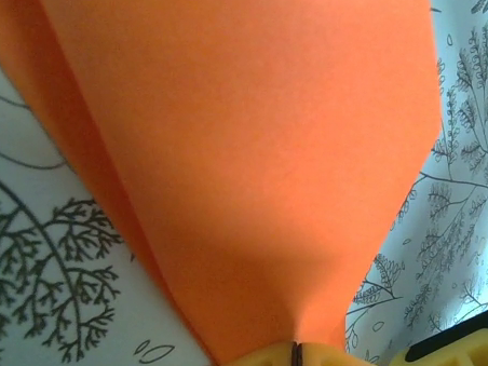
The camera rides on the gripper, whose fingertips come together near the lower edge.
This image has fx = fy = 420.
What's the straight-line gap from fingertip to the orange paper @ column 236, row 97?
Roughly 5.9 cm.
